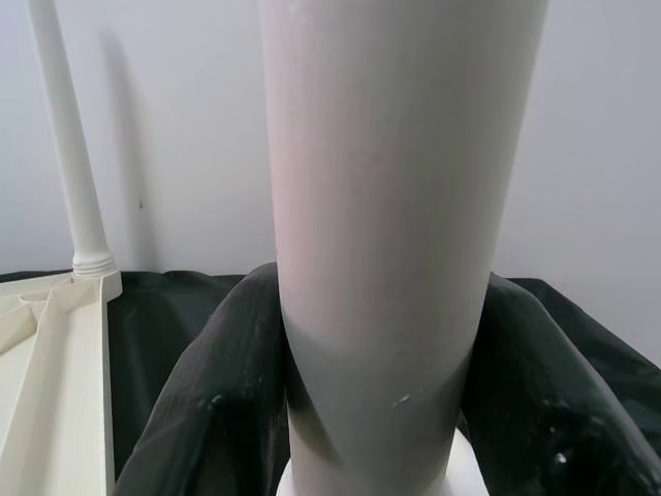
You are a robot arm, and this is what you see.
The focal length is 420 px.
The surface at (41, 381) lies at roughly 12 in from the camera.
The surface at (366, 118) lies at roughly 2 in from the camera.
The surface at (319, 444) lies at roughly 3 in from the camera.
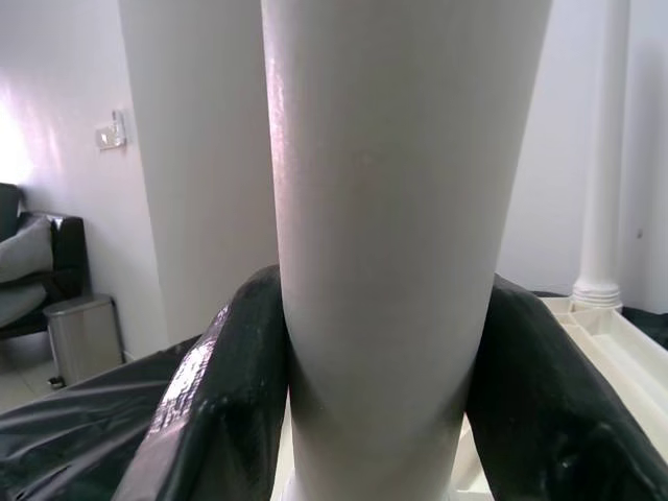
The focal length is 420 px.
The surface at (579, 309) lies at roughly 19 in from the camera.
The surface at (405, 450) lies at roughly 3 in from the camera.
The surface at (429, 304) lies at roughly 2 in from the camera.
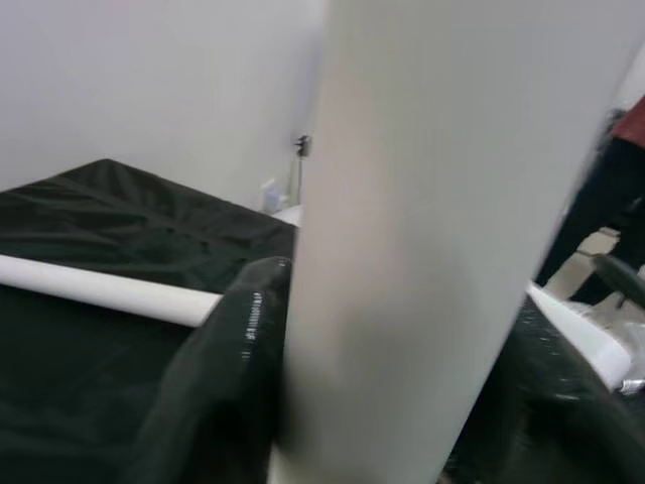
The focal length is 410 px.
The surface at (55, 298) lies at roughly 14 in from the camera.
